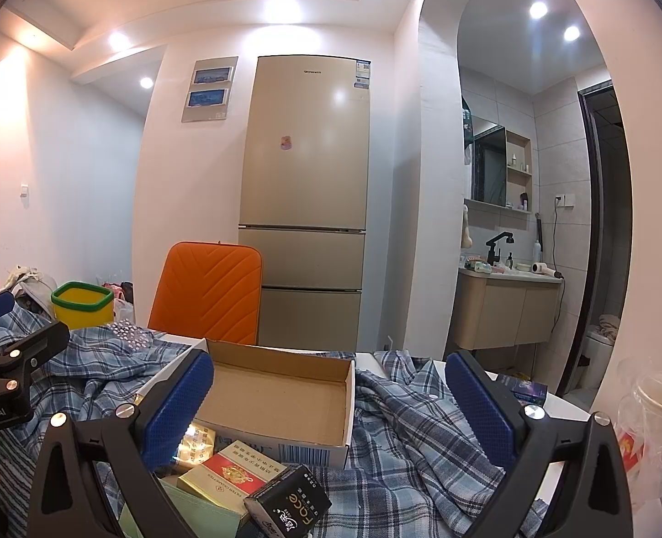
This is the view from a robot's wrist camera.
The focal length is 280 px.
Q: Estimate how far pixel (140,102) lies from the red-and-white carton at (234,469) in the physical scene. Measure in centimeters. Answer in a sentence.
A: The red-and-white carton at (234,469) and pixel (140,102) sit about 366 cm from each other.
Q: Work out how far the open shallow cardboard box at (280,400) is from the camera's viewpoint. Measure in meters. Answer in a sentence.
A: The open shallow cardboard box at (280,400) is at a depth of 0.33 m.
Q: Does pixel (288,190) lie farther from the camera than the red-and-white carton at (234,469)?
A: Yes.
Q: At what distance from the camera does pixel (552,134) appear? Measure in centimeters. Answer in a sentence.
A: From the lens, pixel (552,134) is about 142 cm away.
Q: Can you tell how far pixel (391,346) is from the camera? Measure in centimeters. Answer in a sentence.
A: Looking through the camera, pixel (391,346) is about 143 cm away.
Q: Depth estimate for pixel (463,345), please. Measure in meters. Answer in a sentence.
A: Pixel (463,345) lies at roughly 1.32 m from the camera.
